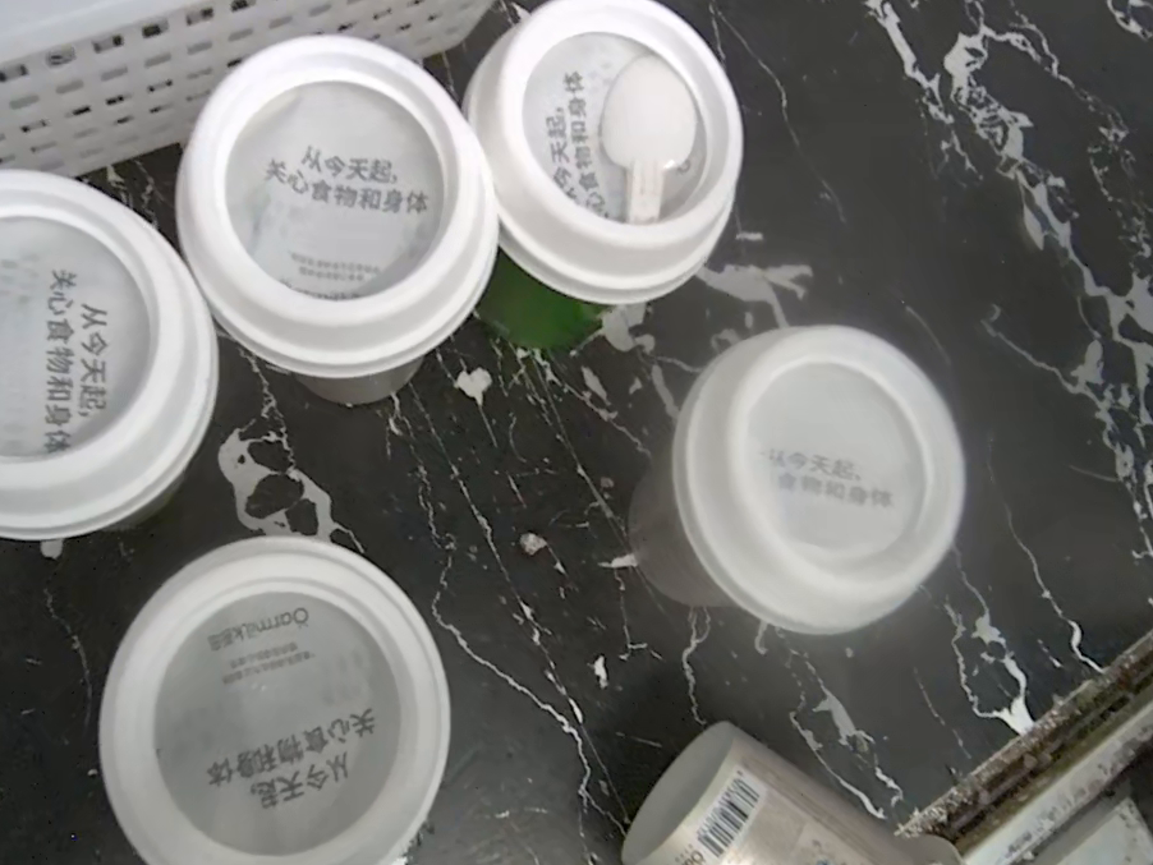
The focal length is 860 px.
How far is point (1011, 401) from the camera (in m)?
0.311
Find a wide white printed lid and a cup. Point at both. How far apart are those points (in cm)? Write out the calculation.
Wide white printed lid: at (275, 699), depth: about 17.7 cm
Cup: at (335, 183), depth: about 19.9 cm
Gap across the image: about 10.9 cm
Depth gap = 19.9 - 17.7 = 2.2 cm
Straight-line distance = sqrt(gap across the image^2 + depth gap^2) = sqrt(10.9^2 + 2.2^2) = 11.1 cm
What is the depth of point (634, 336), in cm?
28.4
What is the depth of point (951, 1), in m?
0.335
